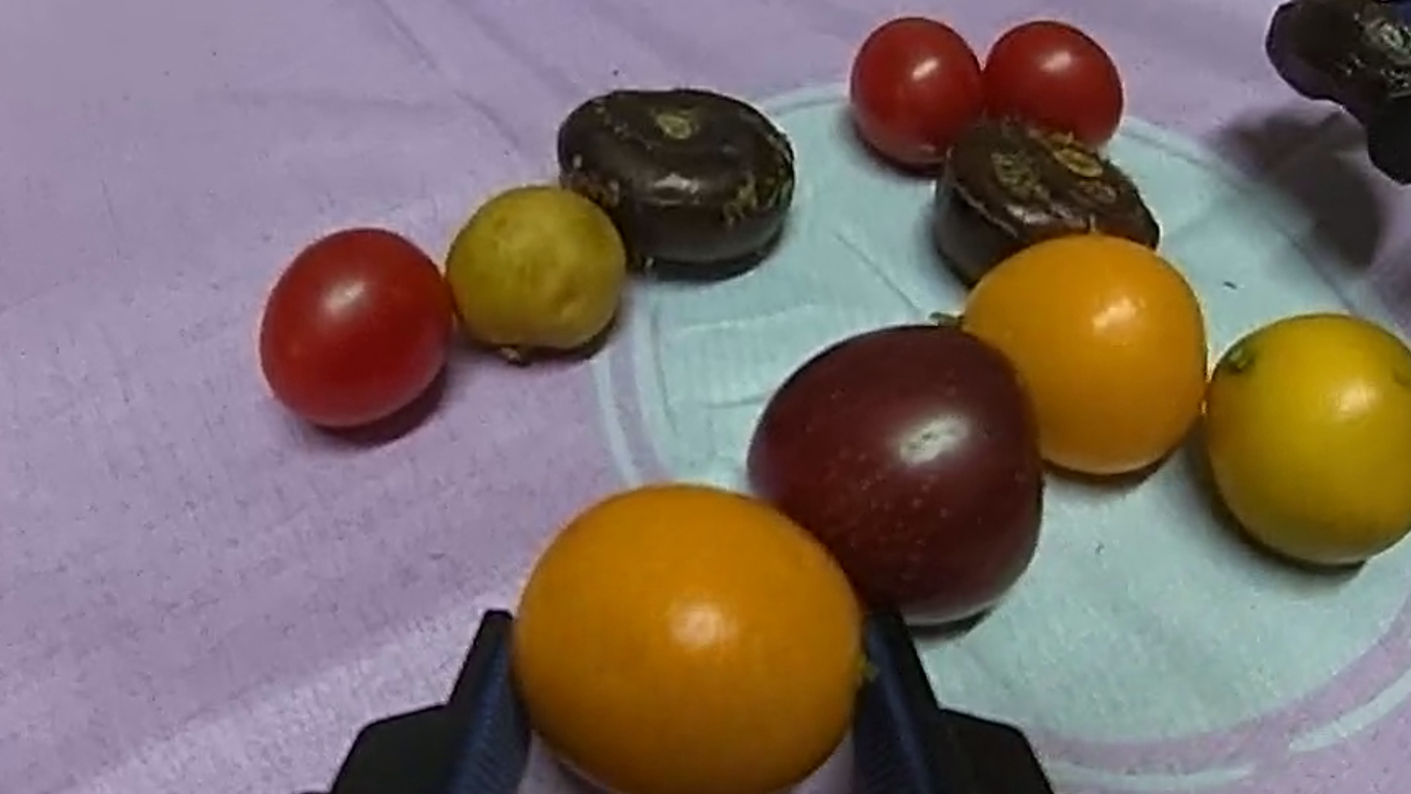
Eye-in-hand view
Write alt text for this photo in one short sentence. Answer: A gripper reaches around a fruit among other colourful round fruits on a purple cloth with a pale blue circle.
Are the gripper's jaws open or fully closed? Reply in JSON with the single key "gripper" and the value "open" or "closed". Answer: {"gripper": "open"}
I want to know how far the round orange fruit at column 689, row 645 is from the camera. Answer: 9.5 cm.
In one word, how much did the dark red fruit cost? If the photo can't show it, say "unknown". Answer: Unknown
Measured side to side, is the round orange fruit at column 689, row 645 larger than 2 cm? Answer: Yes.
